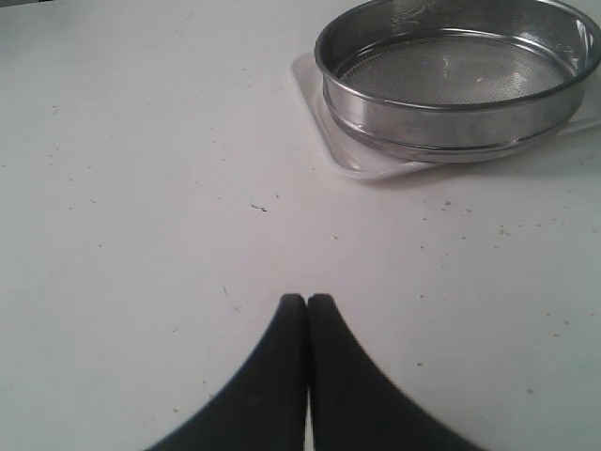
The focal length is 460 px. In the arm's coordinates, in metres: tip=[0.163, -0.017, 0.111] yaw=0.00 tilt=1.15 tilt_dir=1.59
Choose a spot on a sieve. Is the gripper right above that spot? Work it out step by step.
Sieve: pixel (433, 80)
Spot straight below the gripper: below the image
Gap right in the image ~ 0.110 m
Gap up in the image ~ 0.302 m
Image right, in the arm's axes = (cos(yaw), sin(yaw)) = (cos(0.00), sin(0.00)) = (1.000, 0.000)
Image up, in the arm's axes = (-sin(yaw), cos(yaw)) = (0.000, 1.000)
Move = gap right * image right + gap up * image up = 0.110 * (1.000, 0.000) + 0.302 * (0.000, 1.000) = (0.110, 0.302) m
Target = tip + move = (0.163, -0.017) + (0.110, 0.302) = (0.273, 0.285) m
Length of the move = sqrt(0.110**2 + 0.302**2) = 0.321 m
Lined up (within 0.02 m)? 0.321 >= 0.02, so no
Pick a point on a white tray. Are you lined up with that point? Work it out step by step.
White tray: pixel (349, 159)
Spot straight below the gripper: below the image
Gap right in the image ~ 0.031 m
Gap up in the image ~ 0.212 m
Image right, in the arm's axes = (cos(yaw), sin(yaw)) = (cos(0.00), sin(0.00)) = (1.000, 0.000)
Image up, in the arm's axes = (-sin(yaw), cos(yaw)) = (0.000, 1.000)
Move = gap right * image right + gap up * image up = 0.031 * (1.000, 0.000) + 0.212 * (0.000, 1.000) = (0.031, 0.212) m
Target = tip + move = (0.163, -0.017) + (0.031, 0.212) = (0.194, 0.195) m
Length of the move = sqrt(0.031**2 + 0.212**2) = 0.214 m
Lined up (within 0.02 m)? 0.214 >= 0.02, so no
